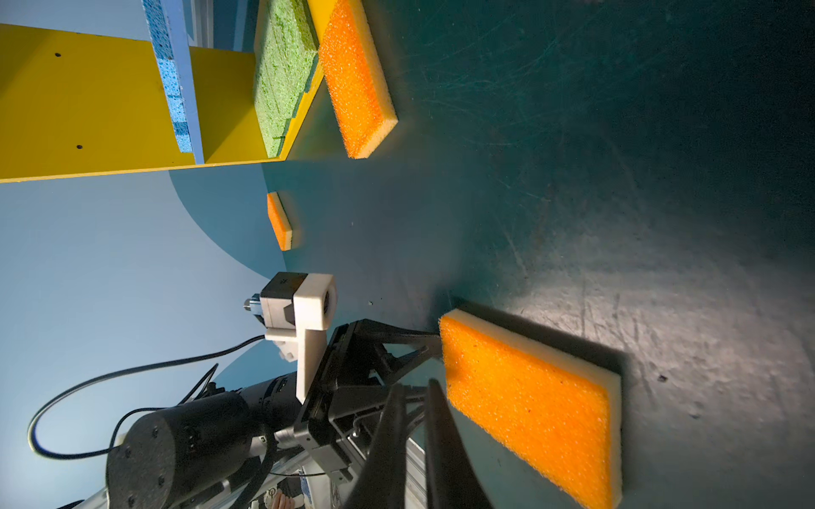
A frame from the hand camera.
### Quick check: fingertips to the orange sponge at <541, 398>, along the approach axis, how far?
roughly 4 centimetres

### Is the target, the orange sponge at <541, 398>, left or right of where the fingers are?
right

